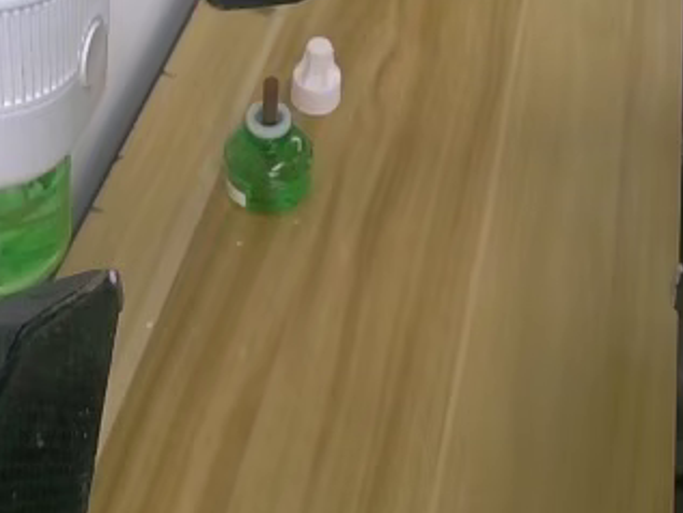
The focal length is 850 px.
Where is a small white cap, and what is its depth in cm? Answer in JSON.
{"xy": [315, 74], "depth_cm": 42.0}
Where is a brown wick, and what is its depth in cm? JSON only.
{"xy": [272, 85], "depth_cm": 38.4}
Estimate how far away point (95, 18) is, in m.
0.14
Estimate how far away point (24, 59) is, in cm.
13.3
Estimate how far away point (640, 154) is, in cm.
45.0
